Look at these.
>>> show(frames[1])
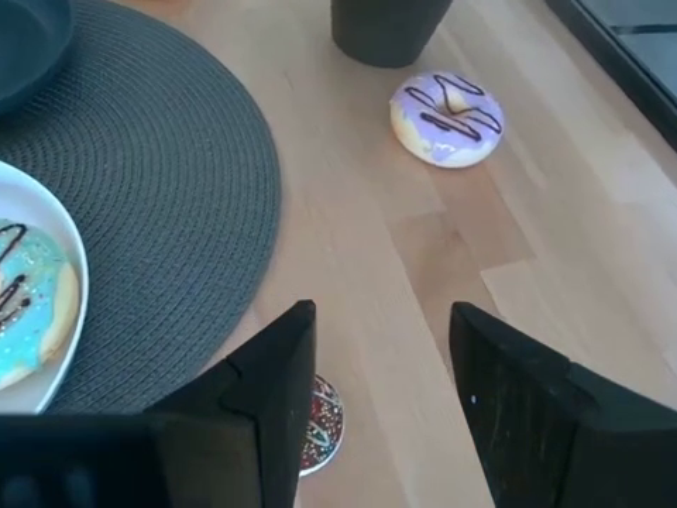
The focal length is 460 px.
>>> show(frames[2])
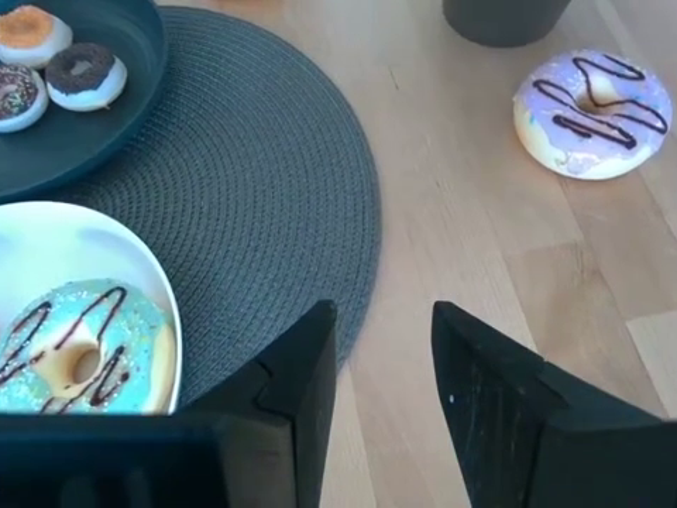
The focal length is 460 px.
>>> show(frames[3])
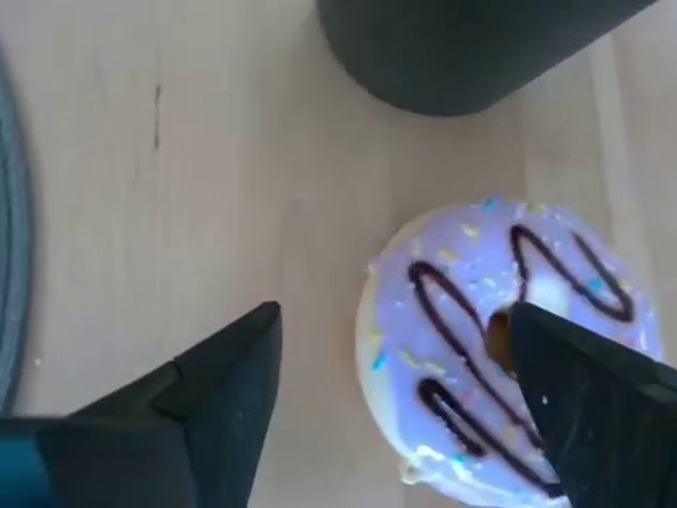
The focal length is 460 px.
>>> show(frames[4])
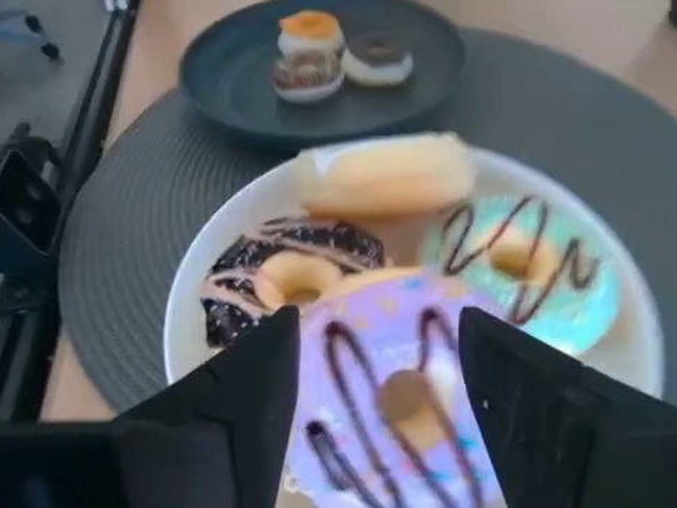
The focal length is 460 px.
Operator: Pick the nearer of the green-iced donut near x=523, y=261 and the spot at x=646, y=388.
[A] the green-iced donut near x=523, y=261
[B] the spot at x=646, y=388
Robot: B
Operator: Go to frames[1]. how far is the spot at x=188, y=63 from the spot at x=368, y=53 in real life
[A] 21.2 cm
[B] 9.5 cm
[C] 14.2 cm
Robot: C
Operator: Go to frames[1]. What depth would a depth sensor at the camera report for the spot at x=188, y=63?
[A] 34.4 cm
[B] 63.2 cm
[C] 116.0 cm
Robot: A
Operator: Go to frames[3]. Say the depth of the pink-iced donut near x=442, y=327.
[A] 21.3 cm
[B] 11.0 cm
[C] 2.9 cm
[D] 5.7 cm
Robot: B
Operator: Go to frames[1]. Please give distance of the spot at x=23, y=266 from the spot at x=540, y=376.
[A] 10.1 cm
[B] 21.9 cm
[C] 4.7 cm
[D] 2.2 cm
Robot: B
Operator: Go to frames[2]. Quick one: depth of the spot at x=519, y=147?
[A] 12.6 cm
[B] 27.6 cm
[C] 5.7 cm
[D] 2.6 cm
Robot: B
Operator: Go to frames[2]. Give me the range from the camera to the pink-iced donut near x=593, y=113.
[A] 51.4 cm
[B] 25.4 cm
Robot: B
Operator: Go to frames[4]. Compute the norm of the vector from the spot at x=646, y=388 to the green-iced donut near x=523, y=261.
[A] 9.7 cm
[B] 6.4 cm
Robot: B
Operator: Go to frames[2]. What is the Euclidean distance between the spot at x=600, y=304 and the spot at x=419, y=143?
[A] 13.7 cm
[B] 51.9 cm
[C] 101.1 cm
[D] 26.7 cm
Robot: A
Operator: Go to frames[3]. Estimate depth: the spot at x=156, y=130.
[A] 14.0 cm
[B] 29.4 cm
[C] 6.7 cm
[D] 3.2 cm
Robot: A
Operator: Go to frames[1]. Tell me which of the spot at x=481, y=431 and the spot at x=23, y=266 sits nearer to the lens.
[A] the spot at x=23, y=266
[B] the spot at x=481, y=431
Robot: B
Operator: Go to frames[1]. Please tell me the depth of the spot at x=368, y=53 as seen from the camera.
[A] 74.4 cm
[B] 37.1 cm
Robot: B
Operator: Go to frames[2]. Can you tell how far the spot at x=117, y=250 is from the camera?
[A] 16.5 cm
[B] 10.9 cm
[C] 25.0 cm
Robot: C
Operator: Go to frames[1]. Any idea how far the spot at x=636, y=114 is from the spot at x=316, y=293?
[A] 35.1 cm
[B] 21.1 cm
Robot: A
